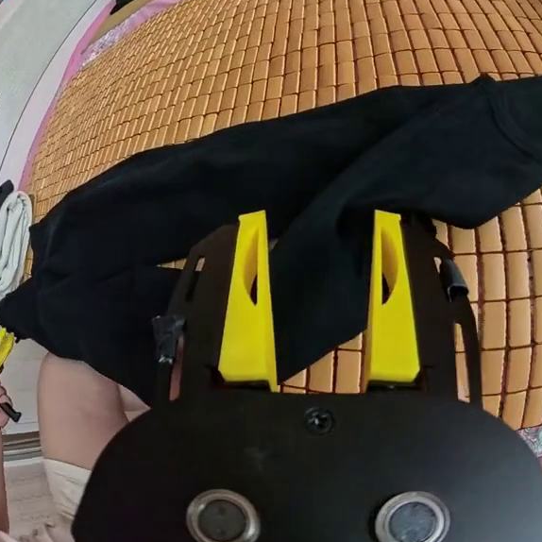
checking depth order, point column 114, row 38 or point column 305, row 100 nearer the camera? Tell me briefly.

Point column 305, row 100 is closest.

I need to know: is point column 378, row 70 nearer the camera than point column 419, row 123 is? True or false?

False.

How far is point column 107, row 61 located from point column 419, row 123? No need to be exact. Tell me briefly.

About 84 cm apart.

Would you say point column 111, row 135 lies more than 80 cm from where the camera is? True or false?

False.

